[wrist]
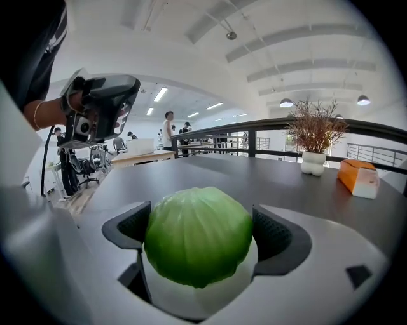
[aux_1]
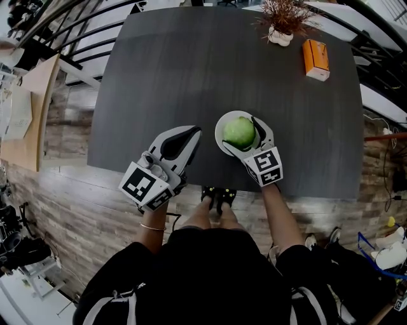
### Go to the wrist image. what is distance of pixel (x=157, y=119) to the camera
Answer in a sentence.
I'd say 643.1 centimetres.

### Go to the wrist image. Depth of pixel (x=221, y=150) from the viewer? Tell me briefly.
Roughly 99.3 centimetres from the viewpoint.

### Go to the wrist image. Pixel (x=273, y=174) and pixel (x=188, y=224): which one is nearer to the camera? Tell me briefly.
Pixel (x=188, y=224).

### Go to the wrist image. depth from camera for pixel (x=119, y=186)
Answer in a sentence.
It's 27.2 centimetres away.

